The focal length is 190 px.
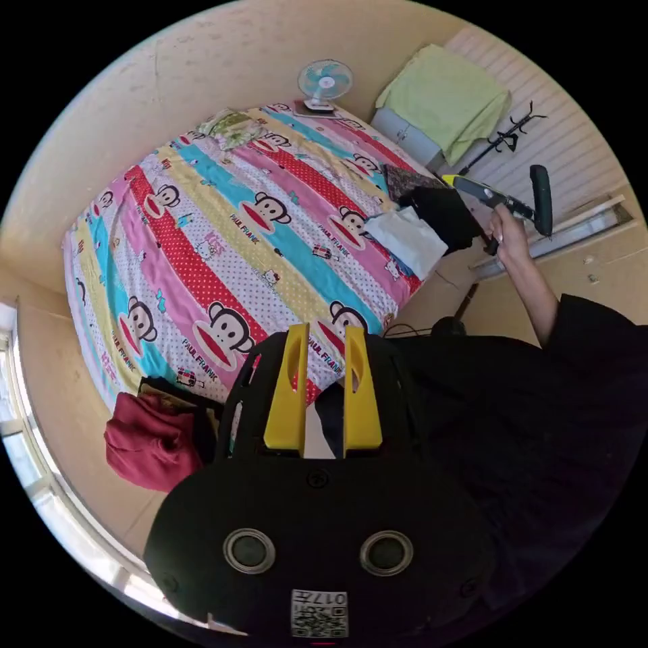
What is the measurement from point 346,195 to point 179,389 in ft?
3.152

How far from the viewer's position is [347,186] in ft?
2.292

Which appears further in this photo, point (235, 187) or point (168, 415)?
point (235, 187)

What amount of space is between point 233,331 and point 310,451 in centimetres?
101.0

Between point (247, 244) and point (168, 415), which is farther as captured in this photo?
point (247, 244)

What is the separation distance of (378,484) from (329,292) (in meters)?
0.605

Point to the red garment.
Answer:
(148, 439)

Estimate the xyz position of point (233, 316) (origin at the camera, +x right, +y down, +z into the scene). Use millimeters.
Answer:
(-289, -42, 540)

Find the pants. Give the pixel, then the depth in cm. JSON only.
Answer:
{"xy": [442, 212], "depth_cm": 68.8}

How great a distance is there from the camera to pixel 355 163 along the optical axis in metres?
0.734

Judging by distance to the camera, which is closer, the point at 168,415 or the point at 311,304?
the point at 168,415

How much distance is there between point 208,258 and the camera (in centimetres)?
53.4

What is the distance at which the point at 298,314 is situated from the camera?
0.589 m

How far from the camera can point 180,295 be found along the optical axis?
1.642 ft

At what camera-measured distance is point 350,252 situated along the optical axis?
66.6cm

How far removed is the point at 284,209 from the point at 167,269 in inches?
18.87

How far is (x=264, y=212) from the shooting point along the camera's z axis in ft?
1.974

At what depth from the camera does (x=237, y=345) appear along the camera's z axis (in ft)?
1.757

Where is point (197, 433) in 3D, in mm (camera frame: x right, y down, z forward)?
(-304, 242, 341)
